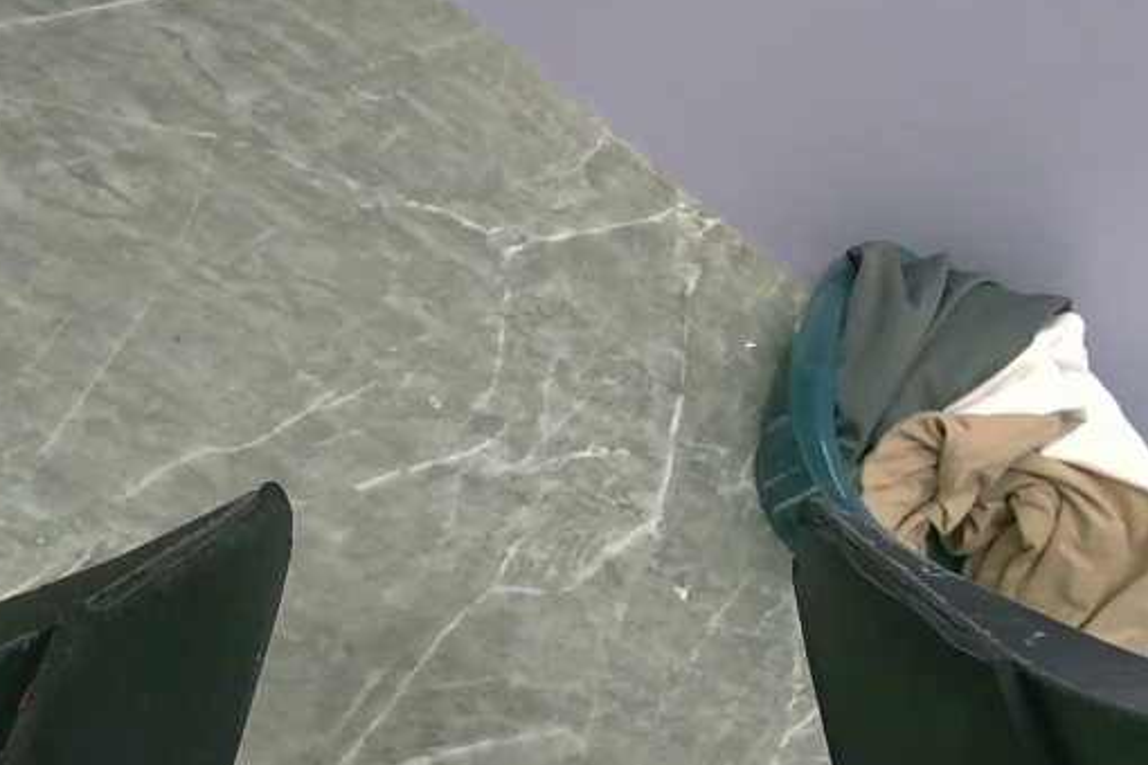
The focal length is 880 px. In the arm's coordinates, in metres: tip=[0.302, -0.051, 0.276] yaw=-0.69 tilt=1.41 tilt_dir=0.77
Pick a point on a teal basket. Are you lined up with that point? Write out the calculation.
Teal basket: pixel (804, 466)
Spot straight below the gripper: (178, 716)
Gap right in the picture ≈ 0.304 m
Gap up in the picture ≈ 0.167 m
Picture right, in the arm's axes = (cos(yaw), sin(yaw)) = (cos(-0.69), sin(-0.69)) = (0.771, -0.637)
Picture up, in the arm's axes = (-sin(yaw), cos(yaw)) = (0.637, 0.771)
Move = gap right × picture right + gap up × picture up = 0.304 × (0.771, -0.637) + 0.167 × (0.637, 0.771) = (0.341, -0.065) m
Goal = tip + move = (0.302, -0.051) + (0.341, -0.065) = (0.643, -0.116) m
Length of the move = √(0.341² + (-0.065)²) = 0.347 m
Lined up (within 0.02 m)? 0.347 ≥ 0.02, so no
